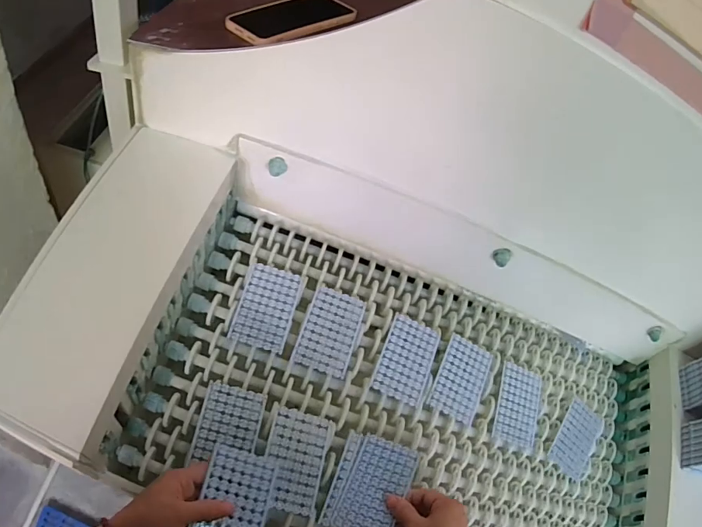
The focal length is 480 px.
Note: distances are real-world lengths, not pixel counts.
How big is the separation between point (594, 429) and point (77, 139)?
119.0 cm

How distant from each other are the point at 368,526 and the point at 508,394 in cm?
26.6

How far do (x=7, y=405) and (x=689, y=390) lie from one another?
2.882 ft

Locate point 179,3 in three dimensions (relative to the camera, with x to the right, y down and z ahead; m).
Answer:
(-0.217, -0.362, 0.550)

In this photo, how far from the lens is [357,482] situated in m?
0.487

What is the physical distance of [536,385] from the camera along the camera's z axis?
0.632 m

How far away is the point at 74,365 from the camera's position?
0.389 metres

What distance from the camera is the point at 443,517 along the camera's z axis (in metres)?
0.426

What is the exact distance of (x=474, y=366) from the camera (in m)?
0.614

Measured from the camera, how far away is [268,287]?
1.952 ft

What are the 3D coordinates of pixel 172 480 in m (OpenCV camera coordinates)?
(-0.165, 0.203, 0.391)

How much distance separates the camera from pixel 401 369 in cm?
58.5

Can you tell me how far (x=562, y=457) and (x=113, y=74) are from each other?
81.6 centimetres

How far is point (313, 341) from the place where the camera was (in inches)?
22.63

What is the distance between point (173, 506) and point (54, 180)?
0.932 m

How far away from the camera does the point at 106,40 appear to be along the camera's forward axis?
1.713ft

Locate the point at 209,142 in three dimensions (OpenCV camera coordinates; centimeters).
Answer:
(-17.4, -15.5, 57.0)
